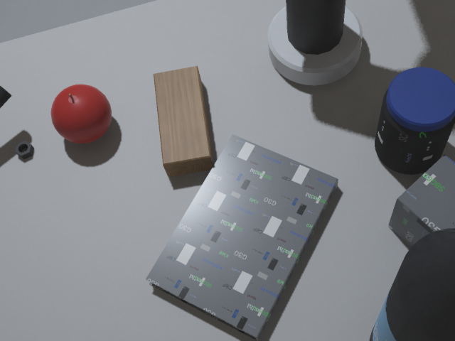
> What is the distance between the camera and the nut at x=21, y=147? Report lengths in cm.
80.5 centimetres
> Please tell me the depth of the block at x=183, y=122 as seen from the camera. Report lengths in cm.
76.0 centimetres
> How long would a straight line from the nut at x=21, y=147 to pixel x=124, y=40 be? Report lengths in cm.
20.3 centimetres
